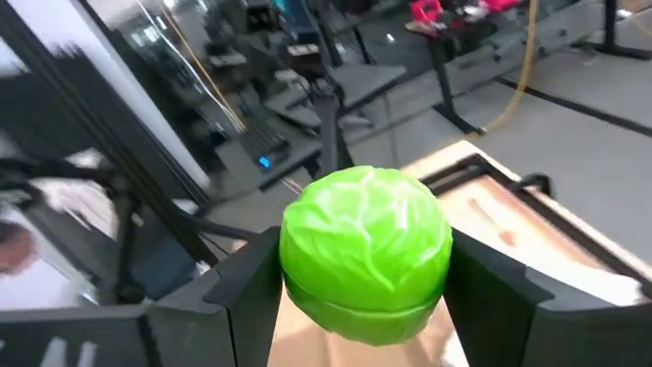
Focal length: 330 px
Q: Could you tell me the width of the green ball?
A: Something like 1.8 inches.
